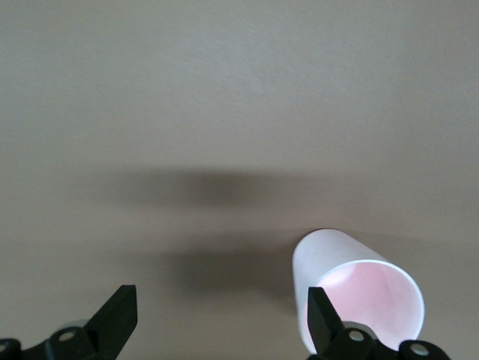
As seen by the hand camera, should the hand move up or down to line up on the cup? Down.
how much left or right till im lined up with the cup Right by 0.113 m.
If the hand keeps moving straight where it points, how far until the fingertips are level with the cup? 0.062 m.
